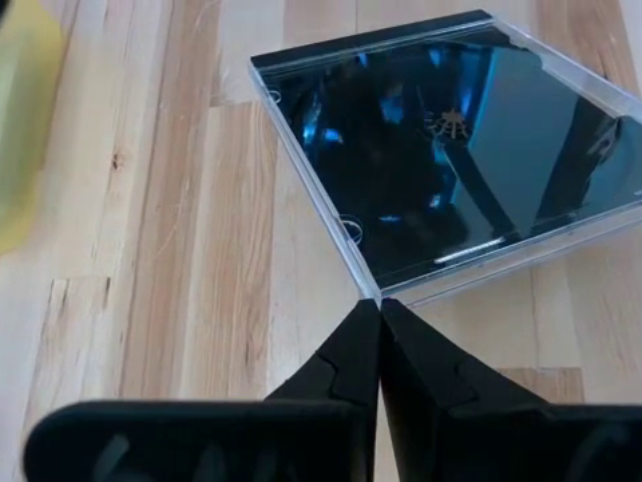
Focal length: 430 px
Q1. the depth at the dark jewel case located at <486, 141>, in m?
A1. 0.171 m.

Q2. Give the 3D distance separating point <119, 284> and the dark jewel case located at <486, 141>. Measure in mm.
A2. 202 mm.

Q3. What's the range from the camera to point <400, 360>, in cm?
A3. 7.7 cm.

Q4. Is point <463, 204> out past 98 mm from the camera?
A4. Yes.

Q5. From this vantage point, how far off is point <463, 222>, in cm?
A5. 15.0 cm.

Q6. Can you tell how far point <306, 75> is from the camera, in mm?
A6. 195 mm.

